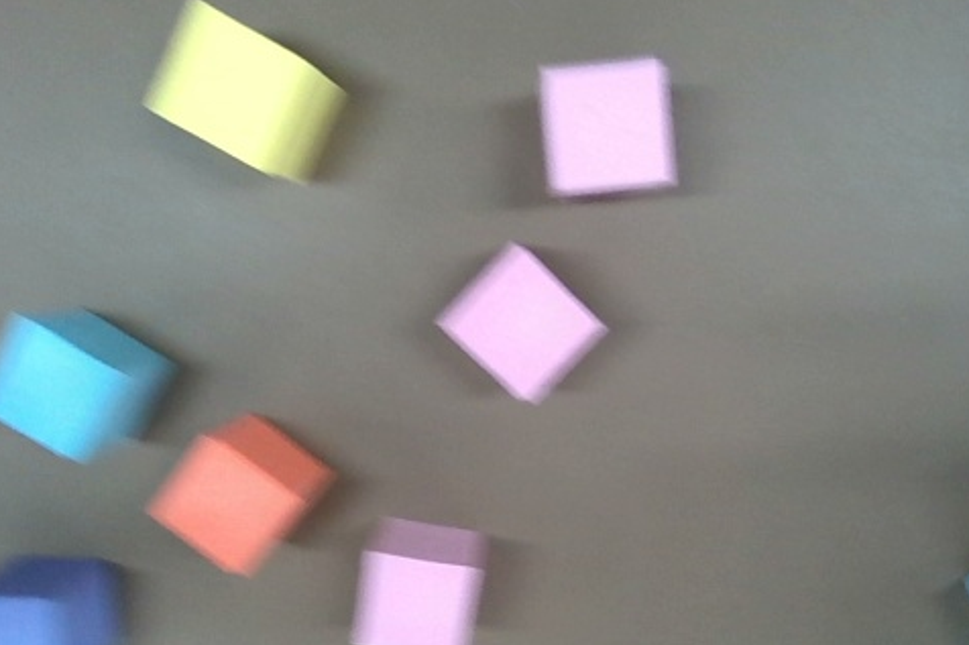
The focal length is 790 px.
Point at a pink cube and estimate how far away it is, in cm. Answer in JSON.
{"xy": [422, 570], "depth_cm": 45.6}
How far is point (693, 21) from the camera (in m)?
0.45
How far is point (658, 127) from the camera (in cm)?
40.1
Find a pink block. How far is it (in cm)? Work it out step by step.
Pixel: (607, 110)
Endpoints: (602, 61), (613, 191)
Span in pixels = √((613 − 602)² + (191 − 61)²) = 130 px
Real span ≈ 6.4 cm
Depth = focal length × real span / span in pixels = 790 × 6.4 / 130 = 38.9 cm
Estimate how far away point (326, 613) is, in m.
0.53
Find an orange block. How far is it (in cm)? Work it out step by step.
Pixel: (245, 483)
Endpoints: (197, 548), (283, 435)
Span in pixels = √((283 − 197)² + (548 − 435)²) = 142 px
Real span ≈ 8.3 cm
Depth = focal length × real span / span in pixels = 790 × 8.3 / 142 = 46.2 cm
